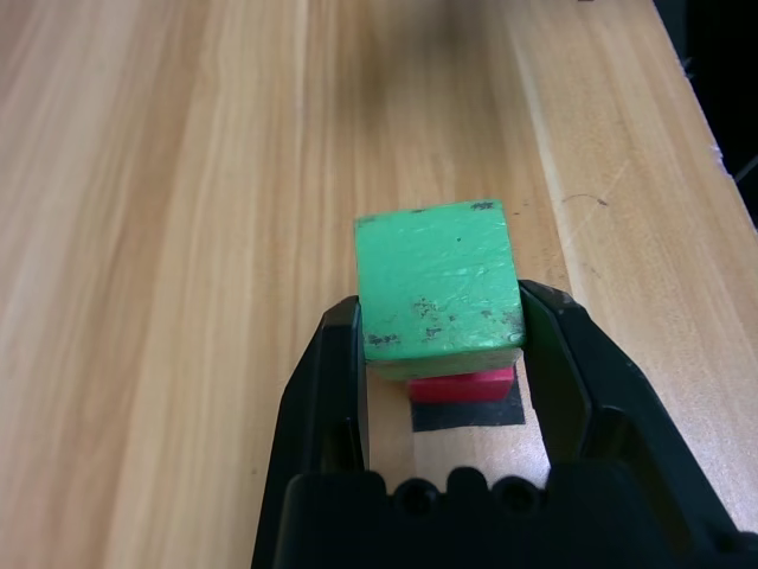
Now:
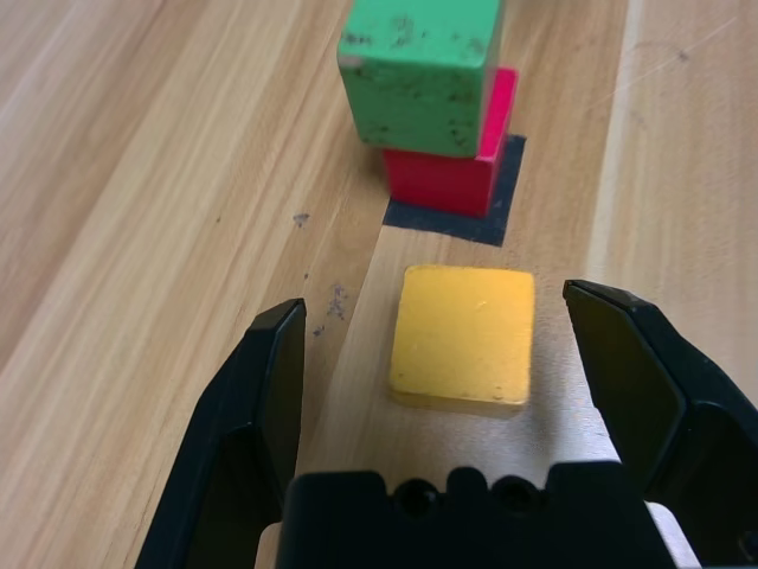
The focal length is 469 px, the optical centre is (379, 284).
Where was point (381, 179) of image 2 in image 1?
[401, 388]
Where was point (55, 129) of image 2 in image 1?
[43, 418]
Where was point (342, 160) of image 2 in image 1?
hidden
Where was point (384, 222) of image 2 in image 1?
[414, 429]
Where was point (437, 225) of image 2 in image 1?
[462, 419]
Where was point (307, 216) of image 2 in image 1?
hidden
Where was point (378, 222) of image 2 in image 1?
[408, 431]
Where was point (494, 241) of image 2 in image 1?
[517, 420]
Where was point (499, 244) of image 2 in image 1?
[522, 422]
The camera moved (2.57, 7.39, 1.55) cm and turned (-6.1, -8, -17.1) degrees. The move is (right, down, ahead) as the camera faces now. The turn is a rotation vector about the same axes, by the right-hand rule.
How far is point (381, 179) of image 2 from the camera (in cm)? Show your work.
Match in image 1: (401, 388)
Lens distortion: small
Without the rotation = (401, 388) rotated by (6.1, 8, 17.1) degrees = (441, 350)
Disparity in y = 350 - 179 = 171 px
Pixels from centre = 350 - 284 = 66 px
Depth = (focal length * move down - pixels from centre * move ahead) / disparity = (469 * 7.39 - 66 * 1.55) / 171 = (3465.91 - 102.3) / 171 = 3363.61 / 171 = 19.7 cm
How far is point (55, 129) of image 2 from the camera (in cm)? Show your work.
Match in image 1: (43, 418)
Lens distortion: small
Without the rotation = (43, 418) rotated by (6.1, 8, 17.1) degrees = (122, 273)
Disparity in y = 273 - 129 = 144 px
Pixels from centre = 273 - 284 = -11 px
Depth = (focal length * move down - pixels from centre * move ahead) / disparity = (469 * 7.39 - (-11) * 1.55) / 144 = (3465.91 - (-17.05)) / 144 = 3482.96 / 144 = 24.2 cm
